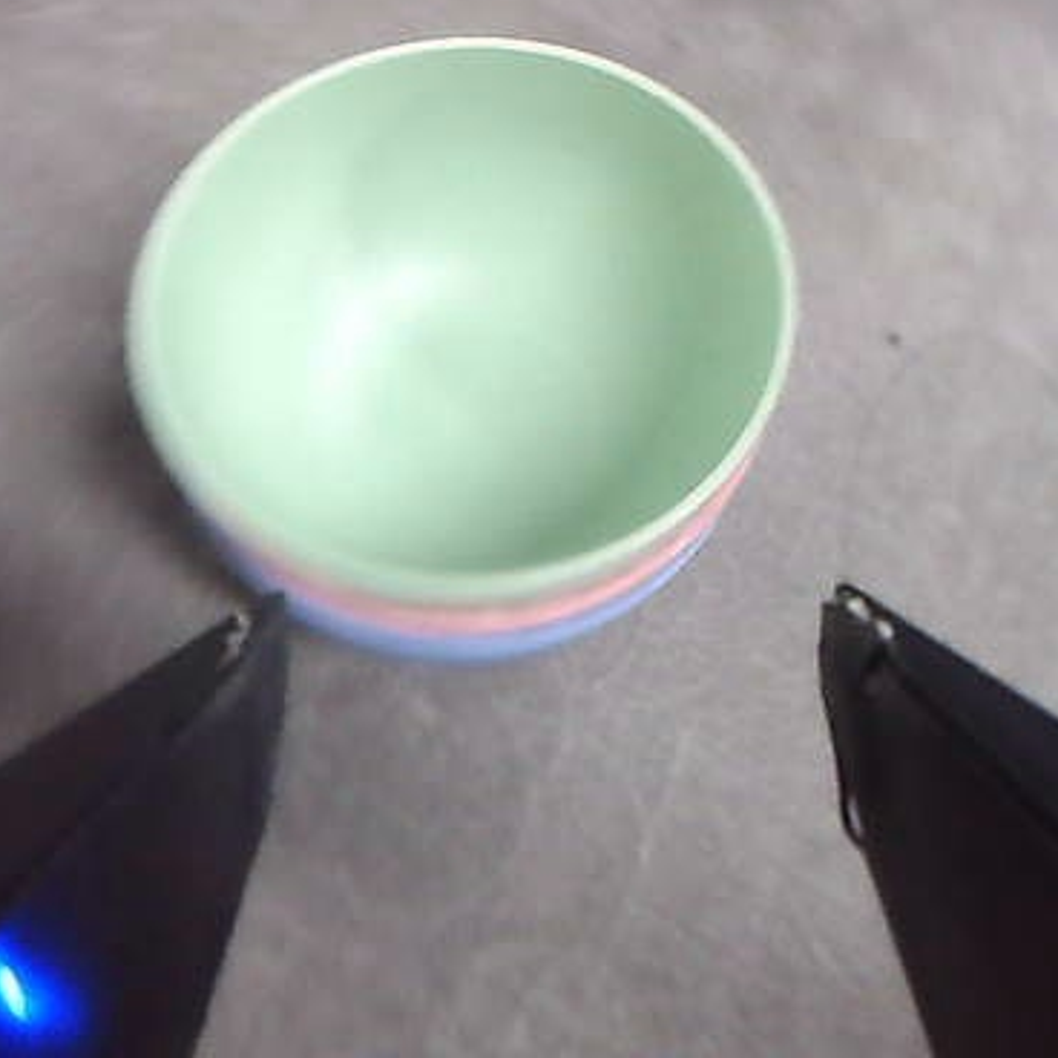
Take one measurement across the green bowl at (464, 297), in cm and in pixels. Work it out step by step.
Physical size ~ 15.5 cm
Edge pixels: (127, 322), (792, 322)
Apparent size = 792 - 127 = 665 px
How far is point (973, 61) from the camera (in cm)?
52.4
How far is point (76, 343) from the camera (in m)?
0.41
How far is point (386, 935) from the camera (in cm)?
33.6
